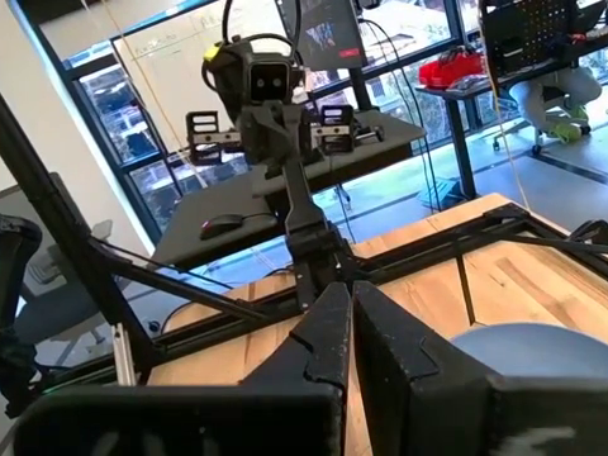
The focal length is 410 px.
[request] From the camera's point of view, which is nearer: the blue plate near (556, 348) or the spot at (8, 81)?
[reply] blue plate near (556, 348)
[request] Given the spot at (274, 373) and the spot at (114, 170), return the one farther from the camera.
[reply] spot at (114, 170)
[request] the depth at the spot at (195, 224) in metres?
[reply] 1.20
[request] Work out how far the blue plate near (556, 348) is from the spot at (274, 373). Use metres.
[reply] 0.40
[request] If you stretched a string from the spot at (418, 304) straight to the spot at (236, 25), how long would it be in metres?
[reply] 2.88
[request] Would the spot at (418, 304) be more than 1m from the camera in this shot?
[reply] No
[request] Depth reading at the spot at (338, 207) in metres?
[reply] 3.41
